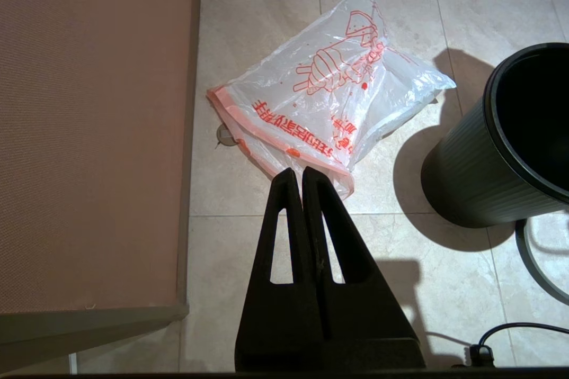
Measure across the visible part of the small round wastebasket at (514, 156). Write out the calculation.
True span ≈ 26.1 cm
Opposite edges: (514, 54), (514, 220)
Span in the image = 220 - 54 = 166 px
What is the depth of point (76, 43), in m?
0.298
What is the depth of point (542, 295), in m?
0.664
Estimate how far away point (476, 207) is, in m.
0.593
